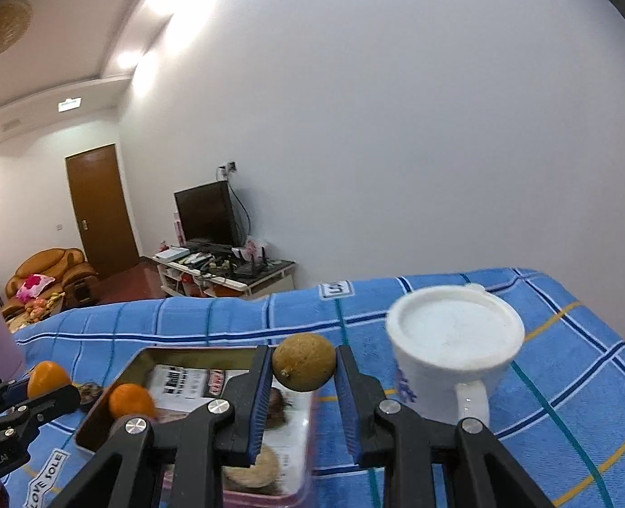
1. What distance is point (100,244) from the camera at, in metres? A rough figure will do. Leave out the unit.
3.39
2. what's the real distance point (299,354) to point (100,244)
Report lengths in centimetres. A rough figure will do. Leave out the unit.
464
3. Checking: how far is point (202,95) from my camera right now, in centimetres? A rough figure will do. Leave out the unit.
174
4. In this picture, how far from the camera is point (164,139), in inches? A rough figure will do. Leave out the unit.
91
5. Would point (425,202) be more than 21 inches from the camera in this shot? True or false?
True.
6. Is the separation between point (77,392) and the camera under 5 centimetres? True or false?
False.
